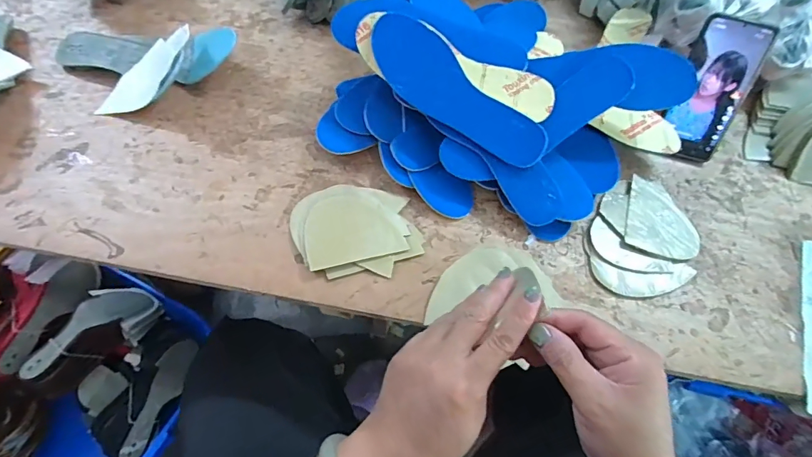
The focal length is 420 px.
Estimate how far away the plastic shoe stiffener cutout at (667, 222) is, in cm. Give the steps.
Edges: (633, 175), (696, 256)
Real size ≈ 11.8 cm
Size in the image = √((696 − 633)² + (256 − 175)²) = 103 px
Depth = focal length × real size / size in the image = 420 × 11.8 / 103 = 48.1 cm
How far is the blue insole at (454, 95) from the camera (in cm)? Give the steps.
Edges: (374, 26), (531, 164)
Real size ≈ 22.9 cm
Size in the image = √((531 − 374)² + (164 − 26)²) = 209 px
Depth = focal length × real size / size in the image = 420 × 22.9 / 209 = 46.0 cm
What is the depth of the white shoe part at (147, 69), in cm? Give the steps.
Edges: (187, 24), (97, 114)
Real size ≈ 16.7 cm
Size in the image = √((187 − 97)² + (114 − 24)²) = 127 px
Depth = focal length × real size / size in the image = 420 × 16.7 / 127 = 55.2 cm
